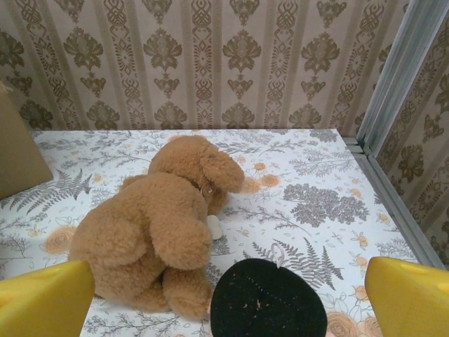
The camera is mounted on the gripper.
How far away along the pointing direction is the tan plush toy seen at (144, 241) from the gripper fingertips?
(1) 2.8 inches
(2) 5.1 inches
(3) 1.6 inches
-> 2
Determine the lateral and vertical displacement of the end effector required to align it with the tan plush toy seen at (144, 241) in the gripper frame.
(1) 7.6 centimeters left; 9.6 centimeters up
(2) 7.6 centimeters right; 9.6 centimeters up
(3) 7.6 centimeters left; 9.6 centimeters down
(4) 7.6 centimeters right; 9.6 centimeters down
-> 3
